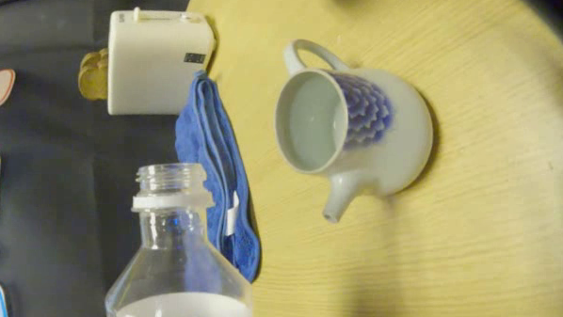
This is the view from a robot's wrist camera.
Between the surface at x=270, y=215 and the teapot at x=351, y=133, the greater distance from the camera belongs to the surface at x=270, y=215.
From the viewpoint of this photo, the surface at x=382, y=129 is fifteen centimetres away.
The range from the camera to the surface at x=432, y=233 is seventeen centimetres.
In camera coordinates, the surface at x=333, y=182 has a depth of sixteen centimetres.
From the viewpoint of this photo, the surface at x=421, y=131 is sixteen centimetres away.
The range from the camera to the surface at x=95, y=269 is thirty-eight centimetres.
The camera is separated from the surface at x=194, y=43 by forty-two centimetres.
